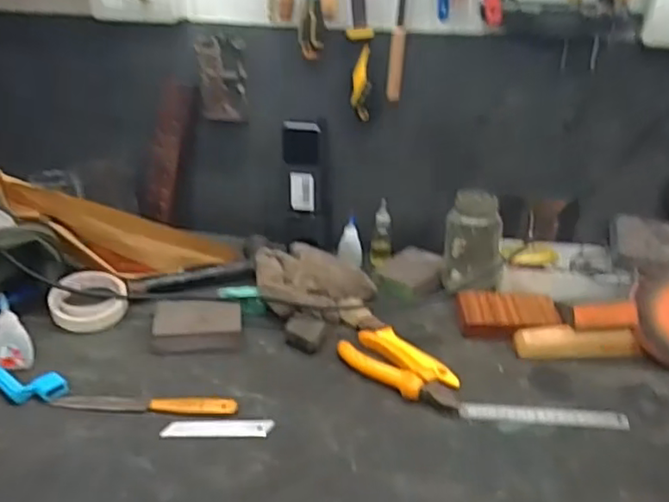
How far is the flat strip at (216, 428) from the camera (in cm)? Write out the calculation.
Opposite edges: (163, 429), (272, 428)
Real size across the line of sight ≈ 10.6 cm
Apparent size = √((272 - 163)² + (429 - 428)²) = 109 px
Focal length ≈ 620 px
Distance from the camera = focal length · real size / apparent size = 620 · 10.6 / 109 = 60.3 cm
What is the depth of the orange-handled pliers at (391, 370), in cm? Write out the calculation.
Opposite edges: (338, 341), (459, 409)
Real size across the line of sight ≈ 15.2 cm
Apparent size = √((459 - 338)² + (409 - 341)²) = 139 px
Distance from the camera = focal length · real size / apparent size = 620 · 15.2 / 139 = 67.8 cm
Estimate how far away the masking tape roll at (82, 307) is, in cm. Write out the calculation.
Opposite edges: (47, 301), (128, 301)
Real size across the line of sight ≈ 10.1 cm
Apparent size = 128 - 47 = 81 px
Distance from the camera = focal length · real size / apparent size = 620 · 10.1 / 81 = 77.3 cm
